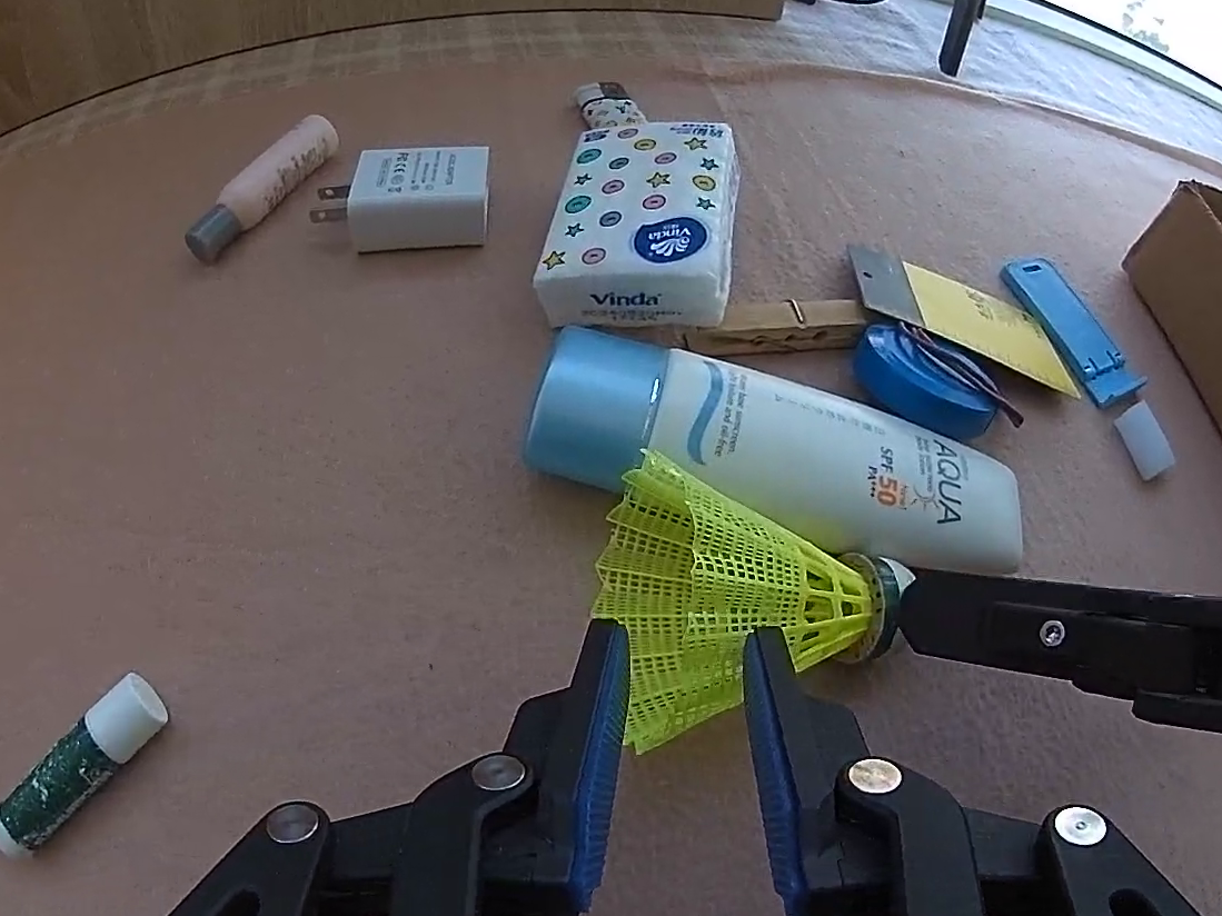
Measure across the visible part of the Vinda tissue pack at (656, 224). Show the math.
True size ≈ 5.4 cm
Edge pixels: (551, 223), (732, 226)
Size in pixels = sqrt((732 - 551)^2 + (226 - 223)^2) = 181 px
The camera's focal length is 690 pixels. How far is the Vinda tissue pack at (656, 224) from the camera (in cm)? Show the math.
Depth = focal length * true size / size in pixels = 690 * 5.4 / 181 = 20.6 cm
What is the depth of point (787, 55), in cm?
34.2
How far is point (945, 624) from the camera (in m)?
0.14
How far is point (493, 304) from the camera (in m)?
0.21
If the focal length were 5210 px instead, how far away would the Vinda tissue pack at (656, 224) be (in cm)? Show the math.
Depth = focal length * true size / size in pixels = 5210 * 5.4 / 181 = 155.4 cm
